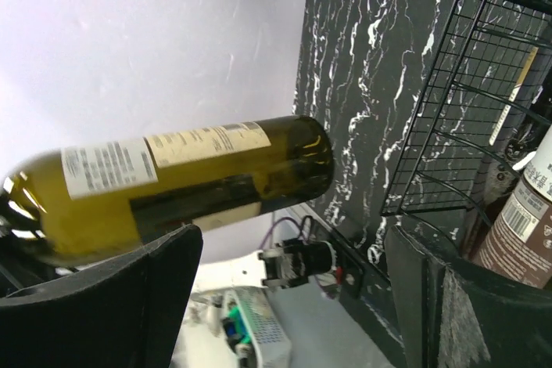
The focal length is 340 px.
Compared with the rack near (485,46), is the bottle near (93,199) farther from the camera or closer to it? Closer
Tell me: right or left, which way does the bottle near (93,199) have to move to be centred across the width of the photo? Right
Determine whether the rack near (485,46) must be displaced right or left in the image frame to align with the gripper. Left
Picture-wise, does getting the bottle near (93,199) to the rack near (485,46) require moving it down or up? Up
